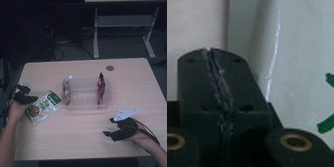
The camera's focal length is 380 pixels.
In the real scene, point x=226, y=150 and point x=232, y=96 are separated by 11 millimeters, point to point.
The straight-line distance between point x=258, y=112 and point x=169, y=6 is 64 millimeters.
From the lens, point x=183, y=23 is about 125 millimeters away.
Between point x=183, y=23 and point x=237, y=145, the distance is 60 millimeters.
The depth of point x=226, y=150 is 79 millimeters.
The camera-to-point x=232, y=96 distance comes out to 83 millimeters.
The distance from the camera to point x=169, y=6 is 125 millimeters.
